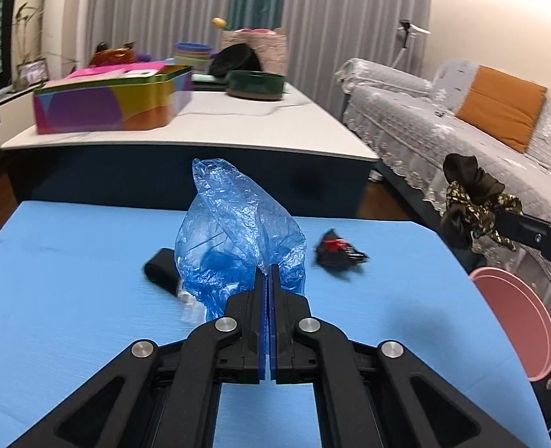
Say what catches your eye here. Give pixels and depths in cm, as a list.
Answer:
- crumpled blue plastic bag [240,226]: 12.3 cm
- blue mat [51,312]: 18.1 cm

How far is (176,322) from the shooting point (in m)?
0.22

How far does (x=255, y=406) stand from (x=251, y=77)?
59.1 cm

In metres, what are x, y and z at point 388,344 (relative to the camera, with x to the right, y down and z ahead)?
(0.034, 0.037, 0.069)

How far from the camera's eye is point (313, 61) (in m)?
1.84

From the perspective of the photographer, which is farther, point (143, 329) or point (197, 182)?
point (143, 329)

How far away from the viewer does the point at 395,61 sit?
5.811 ft

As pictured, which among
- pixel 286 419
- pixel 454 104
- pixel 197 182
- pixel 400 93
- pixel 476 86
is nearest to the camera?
pixel 197 182

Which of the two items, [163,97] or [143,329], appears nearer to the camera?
[143,329]

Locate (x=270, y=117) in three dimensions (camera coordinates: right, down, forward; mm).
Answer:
(-7, -179, 427)

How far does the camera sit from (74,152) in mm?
273

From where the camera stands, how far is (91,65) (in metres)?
0.35

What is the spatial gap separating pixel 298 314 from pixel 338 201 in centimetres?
29.9

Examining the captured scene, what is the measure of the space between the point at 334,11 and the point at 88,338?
2.35 meters

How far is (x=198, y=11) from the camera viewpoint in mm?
1466

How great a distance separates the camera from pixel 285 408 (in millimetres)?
169

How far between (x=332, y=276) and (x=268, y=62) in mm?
716

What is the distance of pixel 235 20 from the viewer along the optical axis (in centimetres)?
154.2
